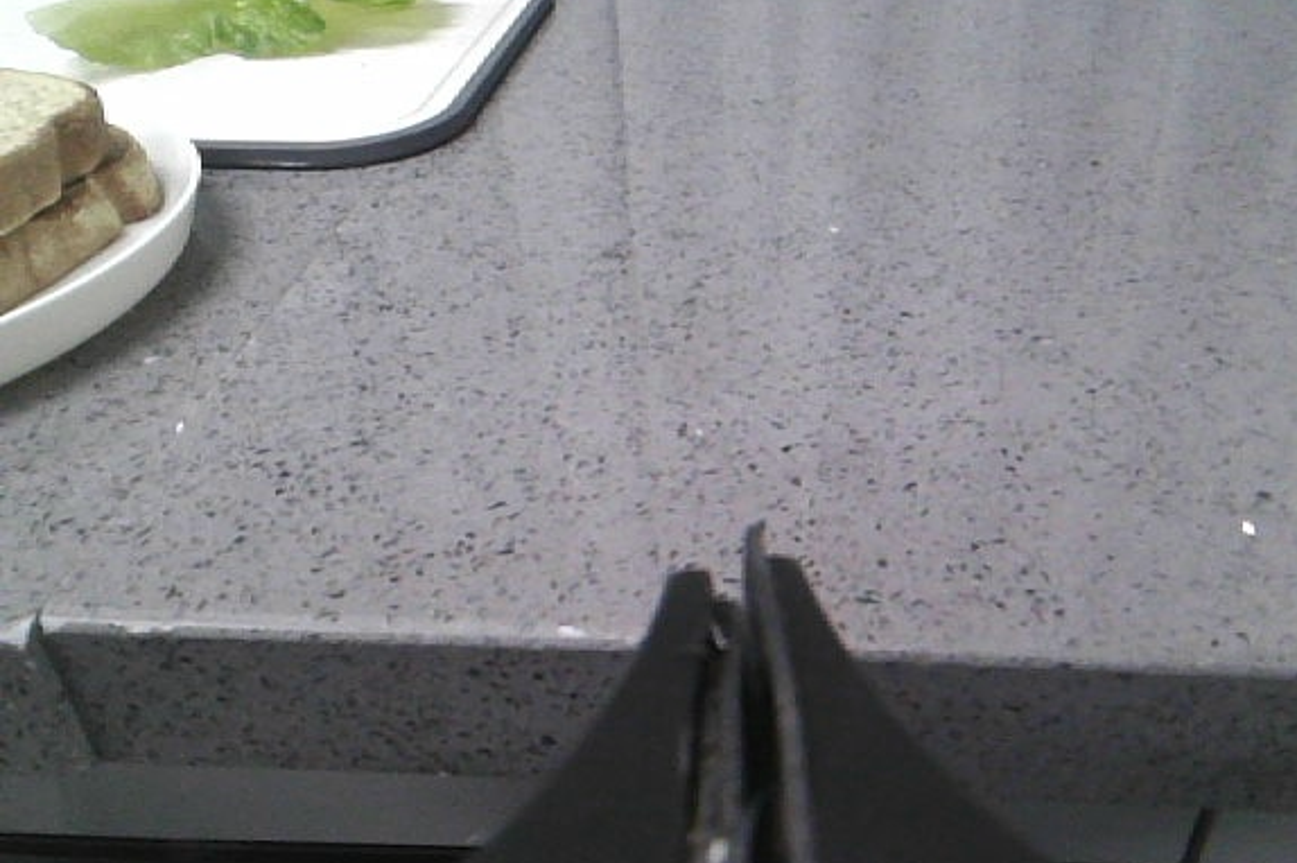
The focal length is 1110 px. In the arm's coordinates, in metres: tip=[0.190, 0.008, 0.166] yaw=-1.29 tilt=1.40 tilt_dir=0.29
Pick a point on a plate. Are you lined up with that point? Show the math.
Plate: at (80, 297)
Where the gripper would land if lowered vertically: below the image
Gap right in the image: about -0.153 m
Gap up in the image: about 0.145 m
Image right, in the arm's axes = (cos(yaw), sin(yaw)) = (cos(-1.29), sin(-1.29)) = (0.277, -0.961)
Image up, in the arm's axes = (-sin(yaw), cos(yaw)) = (0.961, 0.277)
Move = gap right * image right + gap up * image up = -0.153 * (0.277, -0.961) + 0.145 * (0.961, 0.277) = (0.097, 0.187) m
New position = tip + move = (0.190, 0.008) + (0.097, 0.187) = (0.287, 0.195) m
Distance to move = sqrt(0.097^2 + 0.187^2) = 0.211 m
Lined up (within 0.02 m)? 0.211 >= 0.02, so no
